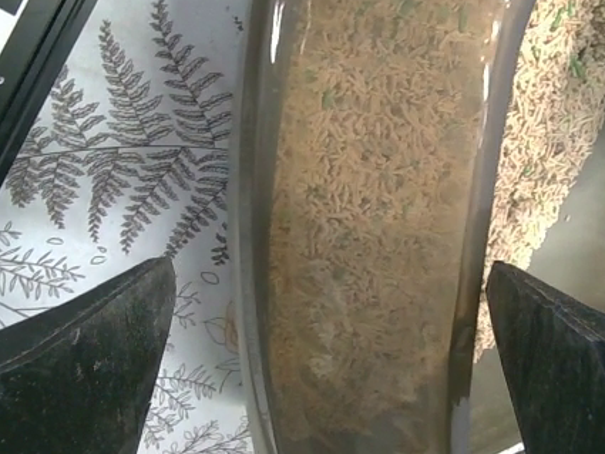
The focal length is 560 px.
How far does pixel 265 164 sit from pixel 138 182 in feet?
0.286

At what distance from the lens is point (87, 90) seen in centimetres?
19.1

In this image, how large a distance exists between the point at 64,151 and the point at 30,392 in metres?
0.128

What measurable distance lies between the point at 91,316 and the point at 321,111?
67mm

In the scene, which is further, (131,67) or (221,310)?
(221,310)

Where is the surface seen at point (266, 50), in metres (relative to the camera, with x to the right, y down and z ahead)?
(-0.009, -0.043, 0.135)

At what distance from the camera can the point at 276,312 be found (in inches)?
5.96

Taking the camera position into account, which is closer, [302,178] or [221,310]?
[302,178]

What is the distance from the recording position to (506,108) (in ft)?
0.386

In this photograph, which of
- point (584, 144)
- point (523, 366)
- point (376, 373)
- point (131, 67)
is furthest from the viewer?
point (584, 144)

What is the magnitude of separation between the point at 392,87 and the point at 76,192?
127 millimetres

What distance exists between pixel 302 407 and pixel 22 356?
3.57 inches

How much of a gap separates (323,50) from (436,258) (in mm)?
56

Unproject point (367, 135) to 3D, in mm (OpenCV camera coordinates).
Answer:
(15, -21, 128)

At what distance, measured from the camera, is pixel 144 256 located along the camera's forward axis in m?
0.221

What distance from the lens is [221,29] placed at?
0.671 feet

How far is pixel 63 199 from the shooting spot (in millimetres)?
199

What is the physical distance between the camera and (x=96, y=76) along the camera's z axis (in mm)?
190

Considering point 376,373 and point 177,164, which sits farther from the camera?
point 177,164

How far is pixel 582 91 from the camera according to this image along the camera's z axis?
30.4cm

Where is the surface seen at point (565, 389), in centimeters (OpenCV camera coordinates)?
(4.7, 2.9, 9.7)

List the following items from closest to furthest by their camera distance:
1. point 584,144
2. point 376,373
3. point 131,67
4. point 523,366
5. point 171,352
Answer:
point 523,366, point 376,373, point 131,67, point 171,352, point 584,144

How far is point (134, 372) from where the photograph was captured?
0.125 m
